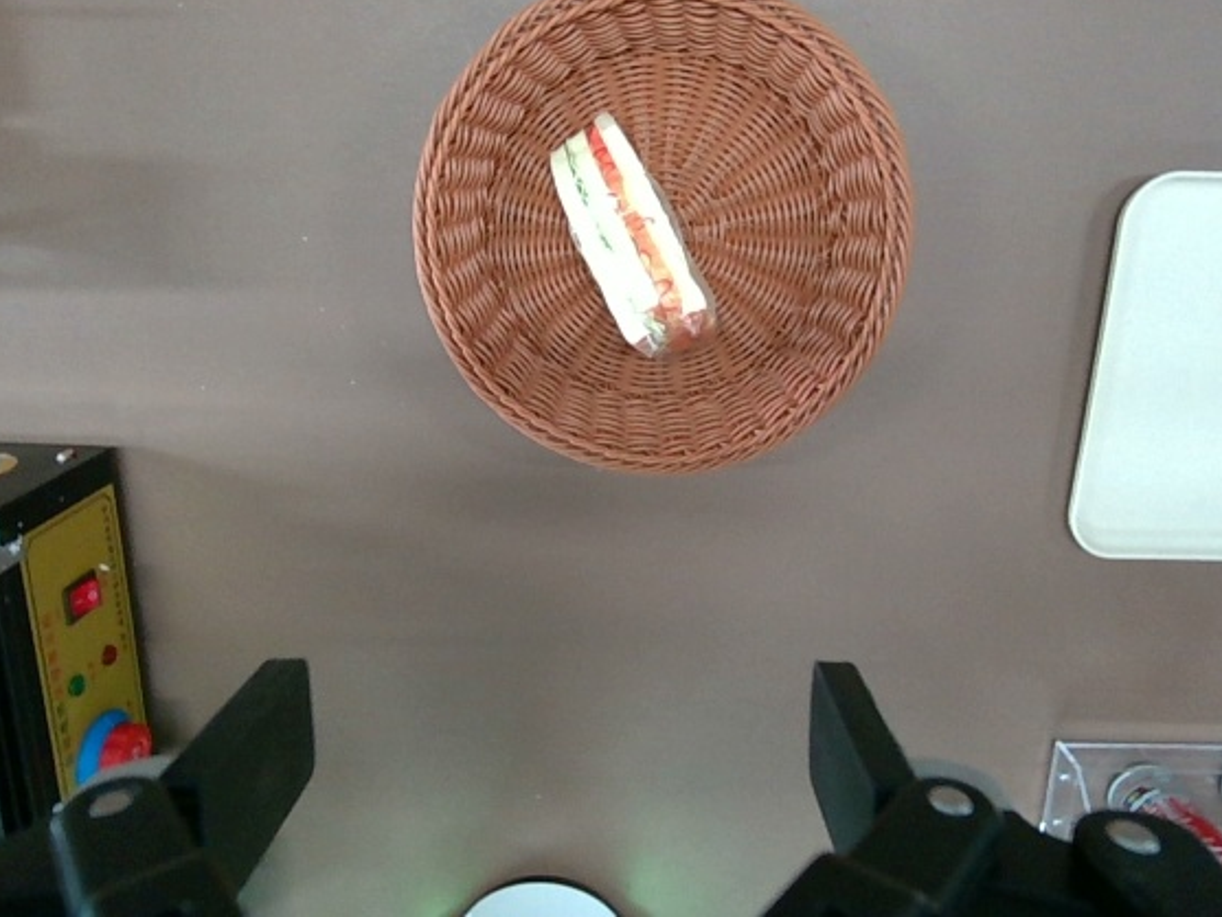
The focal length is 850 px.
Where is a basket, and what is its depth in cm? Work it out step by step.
Position in the image: (801, 369)
Opposite edges: (413, 220), (911, 220)
Size in the image = 911 - 413 = 498 px
Actual size: about 29.2 cm
Distance from the camera = focal length * actual size / size in the image = 850 * 29.2 / 498 = 49.8 cm
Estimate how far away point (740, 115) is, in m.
0.521
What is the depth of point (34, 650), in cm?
51.7
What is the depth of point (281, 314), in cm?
57.2
